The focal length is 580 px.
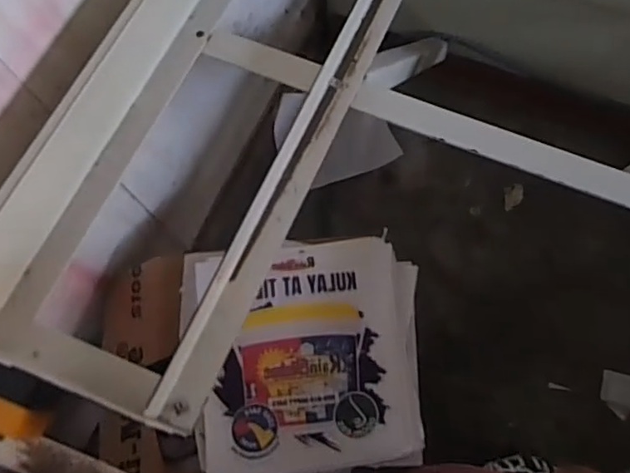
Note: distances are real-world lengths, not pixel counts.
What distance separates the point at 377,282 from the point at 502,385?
1.883 ft

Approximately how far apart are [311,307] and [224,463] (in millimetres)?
285

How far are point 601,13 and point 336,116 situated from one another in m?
0.989

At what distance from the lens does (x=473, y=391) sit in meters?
1.413

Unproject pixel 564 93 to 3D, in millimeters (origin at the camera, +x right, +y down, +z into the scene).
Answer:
(735, -421, 1641)

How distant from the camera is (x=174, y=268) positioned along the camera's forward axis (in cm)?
110.9

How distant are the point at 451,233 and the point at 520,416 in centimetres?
48.5

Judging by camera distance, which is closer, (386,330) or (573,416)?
(386,330)

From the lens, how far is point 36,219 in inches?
30.28

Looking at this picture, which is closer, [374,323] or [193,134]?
[374,323]

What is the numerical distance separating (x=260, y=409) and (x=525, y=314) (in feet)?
2.552

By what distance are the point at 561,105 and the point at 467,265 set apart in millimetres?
604

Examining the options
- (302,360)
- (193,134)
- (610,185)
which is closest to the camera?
(610,185)

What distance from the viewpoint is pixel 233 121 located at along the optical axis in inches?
55.56

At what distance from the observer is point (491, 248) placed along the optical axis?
147.8 cm

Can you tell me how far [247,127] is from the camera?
4.867 ft

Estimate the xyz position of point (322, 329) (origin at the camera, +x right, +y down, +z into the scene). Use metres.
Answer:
(0.015, 0.161, 1.006)

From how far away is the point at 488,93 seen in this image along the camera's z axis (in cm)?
176.6

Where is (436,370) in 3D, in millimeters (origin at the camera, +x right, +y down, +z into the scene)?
(313, 343, 1460)

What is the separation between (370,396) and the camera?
97.0cm

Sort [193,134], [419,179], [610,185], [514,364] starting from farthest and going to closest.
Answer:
1. [419,179]
2. [514,364]
3. [193,134]
4. [610,185]

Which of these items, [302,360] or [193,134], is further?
[193,134]

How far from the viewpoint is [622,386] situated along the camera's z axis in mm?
1306
